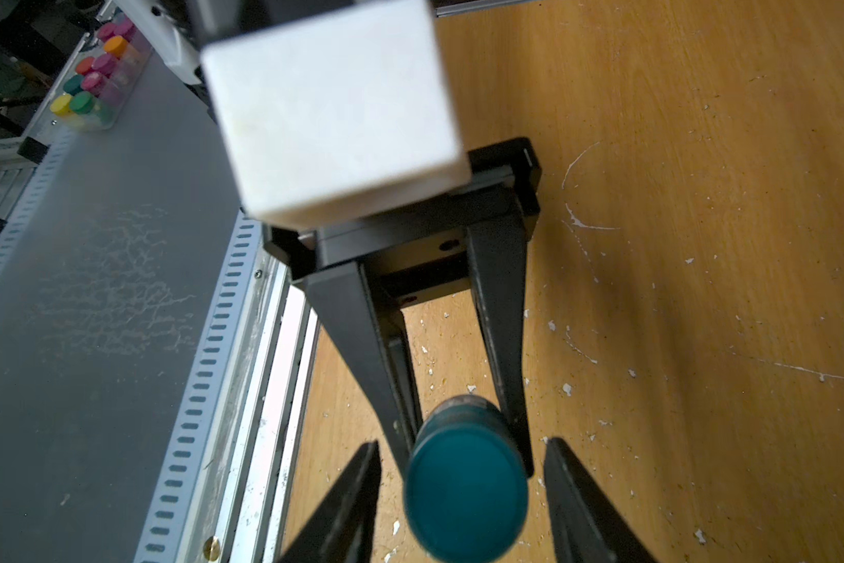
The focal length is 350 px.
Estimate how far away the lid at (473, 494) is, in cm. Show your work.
Actual size ≈ 3.1 cm
Endpoints: (404, 494), (527, 494)
Apparent size = 527 − 404 = 123 px
Depth = focal length × actual size ÷ apparent size = 350 × 3.1 ÷ 123 = 8.8 cm
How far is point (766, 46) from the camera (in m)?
0.371
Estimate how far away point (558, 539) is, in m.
0.081
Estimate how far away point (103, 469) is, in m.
0.335
